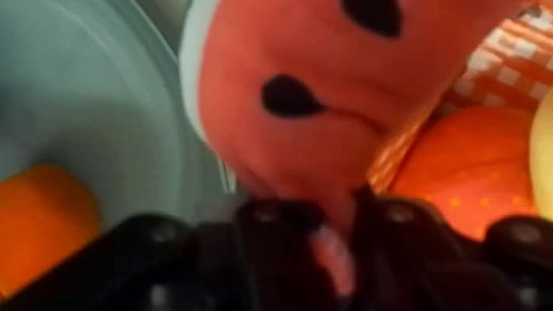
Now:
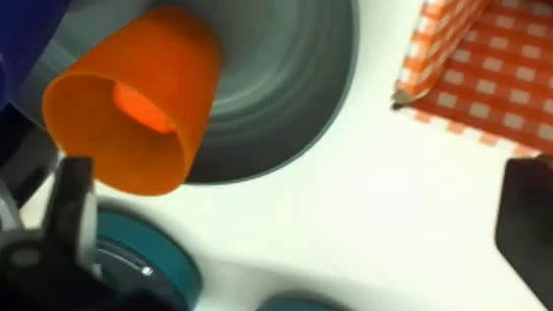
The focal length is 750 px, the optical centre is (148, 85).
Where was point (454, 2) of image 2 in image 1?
hidden
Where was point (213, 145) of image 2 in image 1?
out of view
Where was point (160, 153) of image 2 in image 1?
out of view
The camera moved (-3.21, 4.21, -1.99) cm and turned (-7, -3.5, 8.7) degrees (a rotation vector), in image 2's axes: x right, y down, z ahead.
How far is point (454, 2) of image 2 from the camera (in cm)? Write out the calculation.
Same point in image 1: hidden, so can't triangulate
Estimated depth ≈ 23.2 cm
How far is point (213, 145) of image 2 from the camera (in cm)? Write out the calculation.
Same point in image 1: out of view, so can't triangulate
Estimated depth ≈ 42.6 cm
